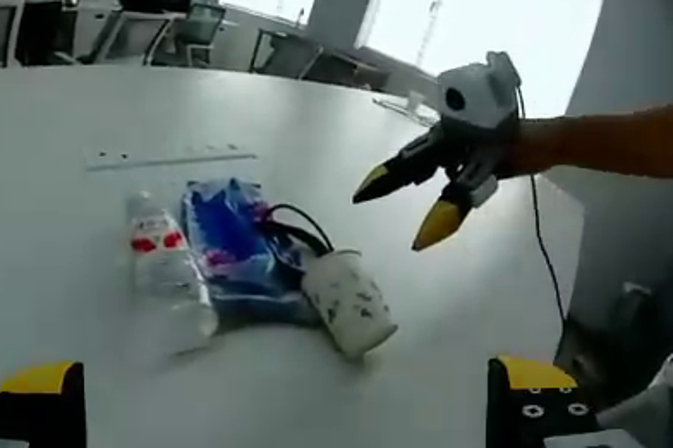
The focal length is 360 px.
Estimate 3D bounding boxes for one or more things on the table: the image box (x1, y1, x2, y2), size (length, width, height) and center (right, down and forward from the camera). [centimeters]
- clear plastic bottle: [127, 192, 218, 354]; [15.5, 4.9, 5.5]; [-15.6, 3.9, 28.1] cm

